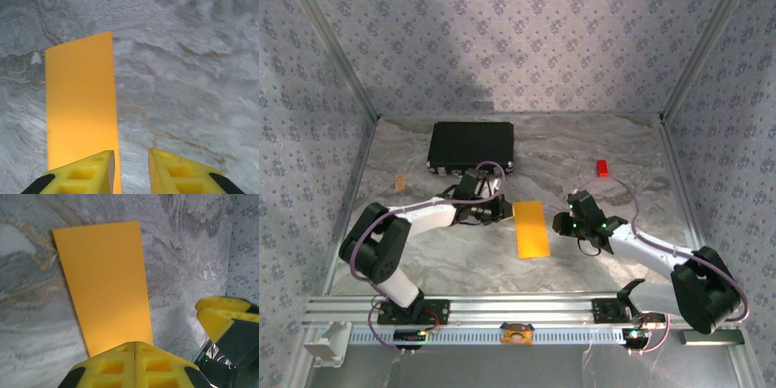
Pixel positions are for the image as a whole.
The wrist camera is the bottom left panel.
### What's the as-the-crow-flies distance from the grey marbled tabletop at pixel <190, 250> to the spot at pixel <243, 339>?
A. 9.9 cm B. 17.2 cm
B

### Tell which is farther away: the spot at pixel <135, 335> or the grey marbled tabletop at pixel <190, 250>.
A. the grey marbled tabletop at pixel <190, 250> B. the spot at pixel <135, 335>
A

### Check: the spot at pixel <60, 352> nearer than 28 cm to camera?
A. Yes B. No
A

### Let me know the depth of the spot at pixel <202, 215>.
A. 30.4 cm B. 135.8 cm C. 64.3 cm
A

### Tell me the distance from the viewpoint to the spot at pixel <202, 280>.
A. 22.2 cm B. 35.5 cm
B

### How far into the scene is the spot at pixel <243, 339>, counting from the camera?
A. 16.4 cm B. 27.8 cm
A

